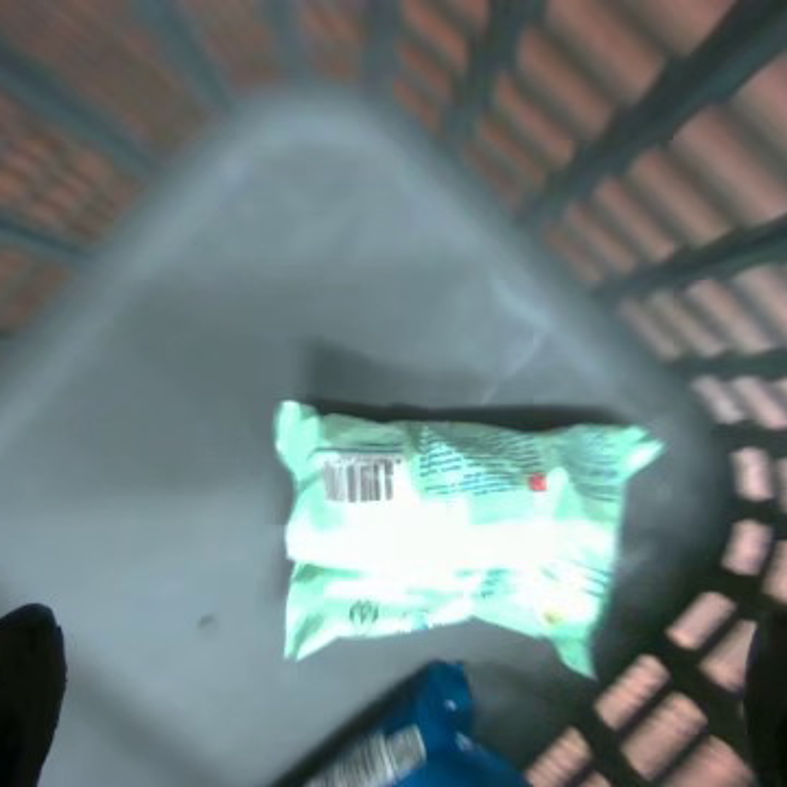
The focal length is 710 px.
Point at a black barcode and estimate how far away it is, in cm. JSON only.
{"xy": [357, 477], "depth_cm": 22.9}
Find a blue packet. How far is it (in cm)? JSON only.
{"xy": [420, 753], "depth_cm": 24.2}
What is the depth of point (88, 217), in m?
0.219
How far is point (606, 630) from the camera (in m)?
0.251
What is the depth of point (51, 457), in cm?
25.5
